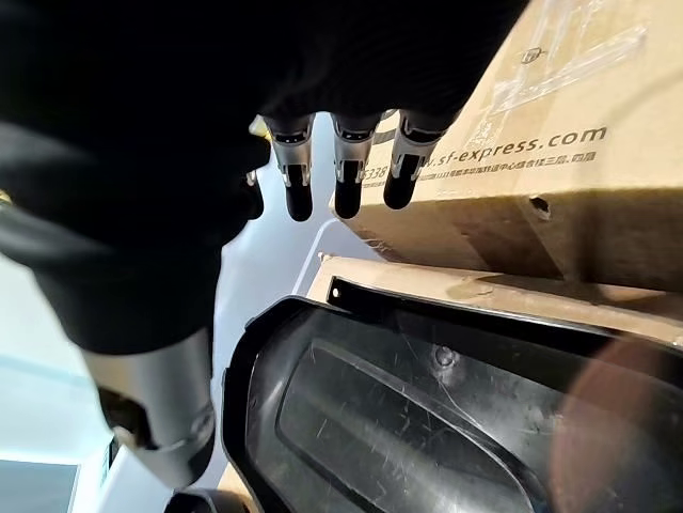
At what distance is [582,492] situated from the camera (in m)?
0.107

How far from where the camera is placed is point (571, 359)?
12.4cm

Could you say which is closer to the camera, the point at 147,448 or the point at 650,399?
the point at 147,448

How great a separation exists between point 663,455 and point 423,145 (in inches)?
4.68

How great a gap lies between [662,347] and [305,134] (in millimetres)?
136

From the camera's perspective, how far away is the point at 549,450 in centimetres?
11.7

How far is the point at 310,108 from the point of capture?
0.080 meters

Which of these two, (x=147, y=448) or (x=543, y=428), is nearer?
(x=147, y=448)

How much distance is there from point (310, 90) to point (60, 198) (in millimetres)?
52

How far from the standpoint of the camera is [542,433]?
0.121 metres

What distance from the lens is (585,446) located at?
11.1 centimetres

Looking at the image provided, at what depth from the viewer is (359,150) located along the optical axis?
13.2cm

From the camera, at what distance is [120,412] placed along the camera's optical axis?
62 mm

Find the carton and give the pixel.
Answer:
(511, 159)

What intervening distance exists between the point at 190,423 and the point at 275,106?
6.7 cm

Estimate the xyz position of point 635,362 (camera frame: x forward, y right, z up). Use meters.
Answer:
(0.111, 0.102, -0.030)

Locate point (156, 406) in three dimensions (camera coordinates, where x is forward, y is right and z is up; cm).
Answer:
(6.3, -3.1, -2.5)

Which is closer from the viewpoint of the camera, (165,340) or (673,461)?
(165,340)
